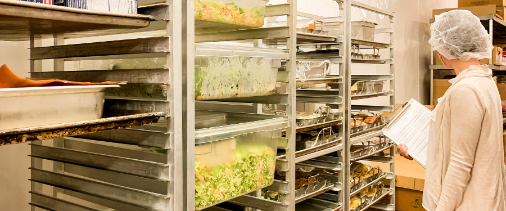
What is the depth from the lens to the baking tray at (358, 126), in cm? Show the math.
Edge pixels: (350, 125), (367, 125)
Actual span across the view ≈ 11.1 cm
Span in pixels = 367 − 350 = 17 px
Focal length ≈ 400 px
Depth = focal length × actual span / span in pixels = 400 × 11.1 / 17 = 261.2 cm
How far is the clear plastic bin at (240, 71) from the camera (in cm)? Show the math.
Edge pixels: (194, 66), (280, 66)
Actual span across the view ≈ 36.7 cm
Span in pixels = 280 − 194 = 86 px
Depth = focal length × actual span / span in pixels = 400 × 36.7 / 86 = 170.7 cm
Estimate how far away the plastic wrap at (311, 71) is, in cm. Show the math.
Edge pixels: (296, 71), (330, 69)
Actual span across the view ≈ 20.1 cm
Span in pixels = √((330 − 296)² + (71 − 69)²) = 34 px
Depth = focal length × actual span / span in pixels = 400 × 20.1 / 34 = 236.5 cm
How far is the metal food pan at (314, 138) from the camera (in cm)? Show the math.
Edge pixels: (295, 144), (337, 133)
Actual span across the view ≈ 25.0 cm
Span in pixels = √((337 − 295)² + (144 − 133)²) = 43 px
Depth = focal length × actual span / span in pixels = 400 × 25.0 / 43 = 232.6 cm
